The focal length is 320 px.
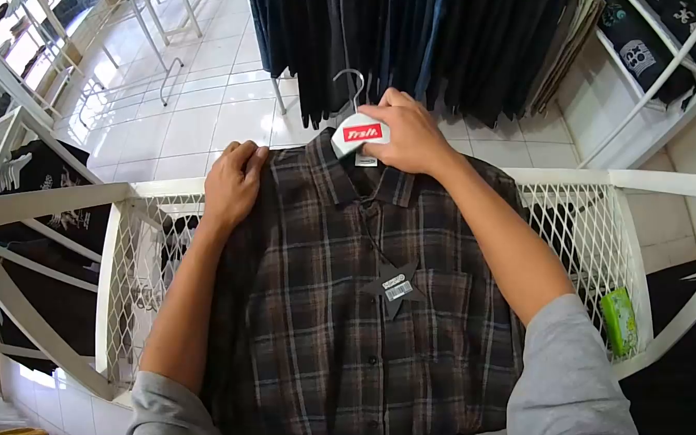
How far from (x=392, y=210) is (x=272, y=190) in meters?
0.17

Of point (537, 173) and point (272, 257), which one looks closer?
point (272, 257)

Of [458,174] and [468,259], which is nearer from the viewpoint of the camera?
[458,174]

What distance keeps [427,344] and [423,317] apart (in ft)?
0.12

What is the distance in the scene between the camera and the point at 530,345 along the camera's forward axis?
29.2 centimetres

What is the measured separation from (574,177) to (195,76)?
2.37m

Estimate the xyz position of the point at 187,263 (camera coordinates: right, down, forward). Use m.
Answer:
(-0.191, 0.055, 0.344)

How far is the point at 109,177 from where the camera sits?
170.5cm

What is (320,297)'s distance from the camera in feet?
1.37

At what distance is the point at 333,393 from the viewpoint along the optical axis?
14.22 inches

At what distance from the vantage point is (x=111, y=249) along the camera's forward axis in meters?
0.45

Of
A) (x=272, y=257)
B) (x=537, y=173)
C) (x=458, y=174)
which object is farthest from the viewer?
(x=537, y=173)

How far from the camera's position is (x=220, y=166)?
0.40 meters

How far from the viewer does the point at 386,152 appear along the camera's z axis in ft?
1.34

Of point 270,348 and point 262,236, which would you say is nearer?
point 270,348

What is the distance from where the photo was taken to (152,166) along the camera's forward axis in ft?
5.75

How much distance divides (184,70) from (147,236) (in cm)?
212.9

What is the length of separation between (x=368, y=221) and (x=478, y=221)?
0.16 meters

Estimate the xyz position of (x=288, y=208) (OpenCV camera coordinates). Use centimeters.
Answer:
(-8.2, -1.3, 43.9)

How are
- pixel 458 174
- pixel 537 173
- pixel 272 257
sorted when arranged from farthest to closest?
pixel 537 173
pixel 272 257
pixel 458 174

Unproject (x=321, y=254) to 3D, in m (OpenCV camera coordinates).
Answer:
(-0.036, 0.051, 0.436)

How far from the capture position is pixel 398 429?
0.34 metres

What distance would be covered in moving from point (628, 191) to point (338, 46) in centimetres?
115.8
